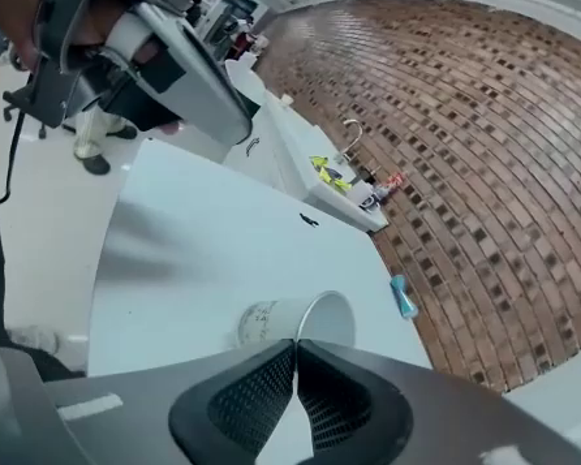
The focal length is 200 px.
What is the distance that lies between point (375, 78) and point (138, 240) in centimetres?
163.7

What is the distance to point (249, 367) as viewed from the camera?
0.216 feet

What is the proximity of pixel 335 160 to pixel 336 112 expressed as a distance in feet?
1.718

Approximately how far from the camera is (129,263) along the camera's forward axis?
0.541 ft

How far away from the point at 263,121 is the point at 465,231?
1.168 m

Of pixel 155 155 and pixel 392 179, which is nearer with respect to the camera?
pixel 155 155

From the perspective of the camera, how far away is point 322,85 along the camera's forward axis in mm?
1581

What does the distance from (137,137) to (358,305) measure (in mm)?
1856

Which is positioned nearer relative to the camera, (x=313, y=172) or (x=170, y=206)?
(x=170, y=206)

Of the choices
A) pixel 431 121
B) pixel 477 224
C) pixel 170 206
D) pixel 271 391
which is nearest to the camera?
pixel 271 391

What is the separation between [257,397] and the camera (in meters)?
0.063

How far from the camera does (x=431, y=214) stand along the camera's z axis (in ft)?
2.402

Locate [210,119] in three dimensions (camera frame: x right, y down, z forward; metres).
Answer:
(-0.051, -0.072, 0.111)

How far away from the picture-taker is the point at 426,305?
655 mm

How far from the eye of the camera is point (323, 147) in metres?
1.200

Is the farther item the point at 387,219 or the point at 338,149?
the point at 338,149

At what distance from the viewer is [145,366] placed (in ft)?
0.401

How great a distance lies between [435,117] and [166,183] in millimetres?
1176

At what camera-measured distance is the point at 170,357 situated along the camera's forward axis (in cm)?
14.1

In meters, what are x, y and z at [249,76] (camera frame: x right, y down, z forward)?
(-0.654, -2.478, 2.637)

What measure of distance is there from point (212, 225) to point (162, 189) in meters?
0.089

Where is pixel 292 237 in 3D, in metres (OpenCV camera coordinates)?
(0.004, 0.010, 0.391)

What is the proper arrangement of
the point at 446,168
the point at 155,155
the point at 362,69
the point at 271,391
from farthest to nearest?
the point at 362,69 > the point at 446,168 > the point at 155,155 > the point at 271,391
